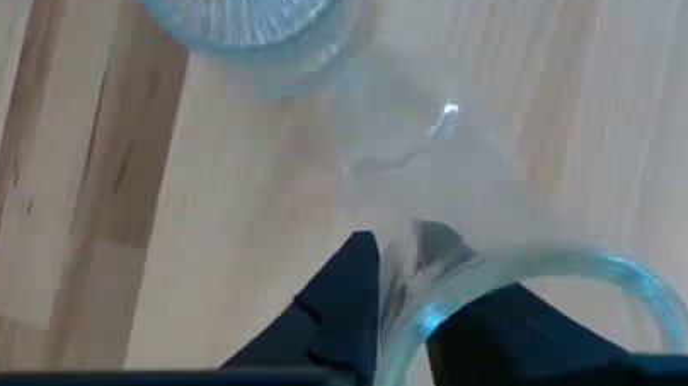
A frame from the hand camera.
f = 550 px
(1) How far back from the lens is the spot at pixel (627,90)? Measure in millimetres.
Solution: Roughly 217 mm.
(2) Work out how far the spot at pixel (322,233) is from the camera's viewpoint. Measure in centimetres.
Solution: Roughly 22.5 cm.
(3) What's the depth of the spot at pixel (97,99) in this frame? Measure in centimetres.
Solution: Roughly 27.0 cm.
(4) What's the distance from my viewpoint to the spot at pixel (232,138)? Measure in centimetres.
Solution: Roughly 22.4 cm.
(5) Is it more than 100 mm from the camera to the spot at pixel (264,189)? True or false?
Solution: True.
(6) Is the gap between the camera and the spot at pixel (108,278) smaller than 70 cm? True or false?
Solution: True.
